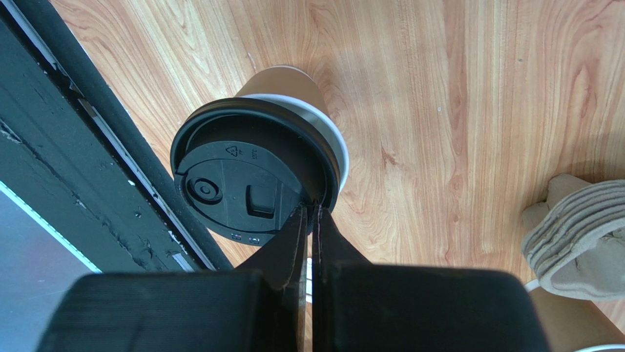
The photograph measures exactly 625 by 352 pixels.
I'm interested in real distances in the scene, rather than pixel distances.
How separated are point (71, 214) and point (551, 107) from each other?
0.463 meters

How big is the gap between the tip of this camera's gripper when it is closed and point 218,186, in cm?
4.4

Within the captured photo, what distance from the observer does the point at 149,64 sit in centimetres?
24.0

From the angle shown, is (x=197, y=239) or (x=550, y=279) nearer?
(x=550, y=279)

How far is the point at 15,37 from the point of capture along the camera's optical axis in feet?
0.750

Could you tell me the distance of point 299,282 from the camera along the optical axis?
72 millimetres

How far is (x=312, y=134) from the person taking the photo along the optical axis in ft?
0.467

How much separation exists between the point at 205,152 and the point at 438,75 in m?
0.191

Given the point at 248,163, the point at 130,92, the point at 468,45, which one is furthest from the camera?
the point at 130,92

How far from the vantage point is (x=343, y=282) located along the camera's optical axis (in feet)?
0.110

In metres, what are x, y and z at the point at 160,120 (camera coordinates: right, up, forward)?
(-0.126, 0.047, 0.268)

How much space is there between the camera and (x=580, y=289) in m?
0.279

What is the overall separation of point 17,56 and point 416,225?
14.93 inches

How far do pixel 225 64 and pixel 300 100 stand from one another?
109 millimetres

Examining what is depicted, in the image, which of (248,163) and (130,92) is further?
(130,92)

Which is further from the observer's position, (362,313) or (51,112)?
(51,112)

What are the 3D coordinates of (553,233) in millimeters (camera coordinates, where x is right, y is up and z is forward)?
(204, -49, 259)

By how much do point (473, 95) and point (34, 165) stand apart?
1.292ft

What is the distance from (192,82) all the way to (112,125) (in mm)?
92

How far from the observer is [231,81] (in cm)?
24.7

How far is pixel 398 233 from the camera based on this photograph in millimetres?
346

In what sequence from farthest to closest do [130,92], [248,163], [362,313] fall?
[130,92] > [248,163] > [362,313]

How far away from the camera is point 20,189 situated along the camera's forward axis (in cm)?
30.5

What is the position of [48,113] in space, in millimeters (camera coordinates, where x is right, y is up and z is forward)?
(-219, 52, 263)

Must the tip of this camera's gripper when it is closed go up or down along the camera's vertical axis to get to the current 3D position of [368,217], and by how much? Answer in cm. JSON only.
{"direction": "down", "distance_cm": 2.8}

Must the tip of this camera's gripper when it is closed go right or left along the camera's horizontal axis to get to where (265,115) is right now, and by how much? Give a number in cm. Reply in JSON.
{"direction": "left", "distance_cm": 1.8}

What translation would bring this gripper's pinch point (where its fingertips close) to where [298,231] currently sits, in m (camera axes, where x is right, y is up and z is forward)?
(-0.003, -0.002, -0.043)
